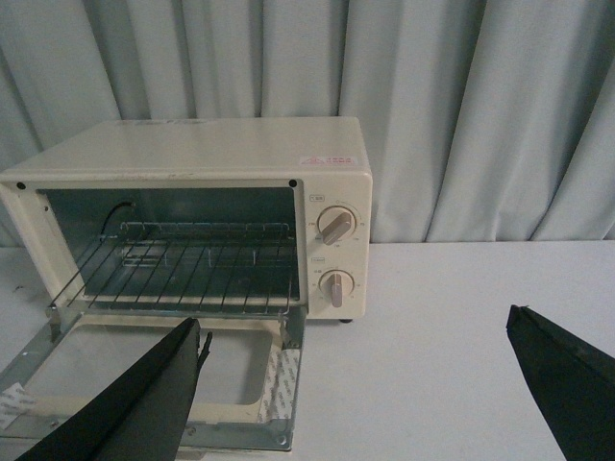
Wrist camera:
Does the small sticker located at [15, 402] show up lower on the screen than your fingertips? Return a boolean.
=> True.
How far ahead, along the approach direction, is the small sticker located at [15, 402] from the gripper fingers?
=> Projected onto the approach axis, the distance from the fingertips to the small sticker located at [15, 402] comes to 5.8 inches.
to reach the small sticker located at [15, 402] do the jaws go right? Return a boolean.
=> False
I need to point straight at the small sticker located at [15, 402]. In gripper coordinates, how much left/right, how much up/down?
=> To line the gripper up with the small sticker located at [15, 402] in its own frame, it should move 10.9 inches to the left and 9.4 inches down.
